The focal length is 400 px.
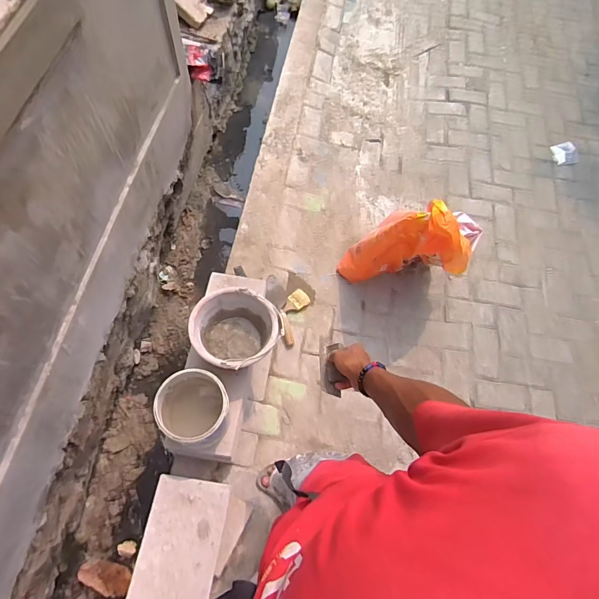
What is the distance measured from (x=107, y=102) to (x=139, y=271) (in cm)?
54.9

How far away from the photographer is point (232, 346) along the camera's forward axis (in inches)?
47.31

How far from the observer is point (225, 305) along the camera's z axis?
119.0 cm

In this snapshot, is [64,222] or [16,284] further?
[64,222]

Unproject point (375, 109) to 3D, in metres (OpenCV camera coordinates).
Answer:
(0.358, -0.893, 1.873)

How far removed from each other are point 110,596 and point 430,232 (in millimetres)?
1525

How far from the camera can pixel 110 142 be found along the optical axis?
1132 millimetres

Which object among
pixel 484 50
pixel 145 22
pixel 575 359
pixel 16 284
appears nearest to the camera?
pixel 16 284

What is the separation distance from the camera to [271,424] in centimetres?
130.9

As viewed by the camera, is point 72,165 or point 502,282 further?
point 502,282

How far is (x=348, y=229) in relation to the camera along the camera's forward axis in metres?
1.634

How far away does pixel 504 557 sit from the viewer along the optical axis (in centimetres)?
18.5

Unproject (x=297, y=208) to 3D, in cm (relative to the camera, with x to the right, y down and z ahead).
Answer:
(-0.6, -37.4, 163.0)

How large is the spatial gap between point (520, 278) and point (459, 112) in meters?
0.855

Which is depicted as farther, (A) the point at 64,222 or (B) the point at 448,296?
(B) the point at 448,296

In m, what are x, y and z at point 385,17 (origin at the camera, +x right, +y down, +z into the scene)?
(0.452, -1.476, 2.082)

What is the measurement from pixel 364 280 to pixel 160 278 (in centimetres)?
88.4

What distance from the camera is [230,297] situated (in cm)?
117.2

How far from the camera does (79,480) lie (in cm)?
128.0

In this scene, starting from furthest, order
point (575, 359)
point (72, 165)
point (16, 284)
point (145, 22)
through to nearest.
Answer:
point (575, 359) > point (145, 22) > point (72, 165) > point (16, 284)

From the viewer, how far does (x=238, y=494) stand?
120.4 cm

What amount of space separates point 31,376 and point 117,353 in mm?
436

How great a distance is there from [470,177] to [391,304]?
2.278ft
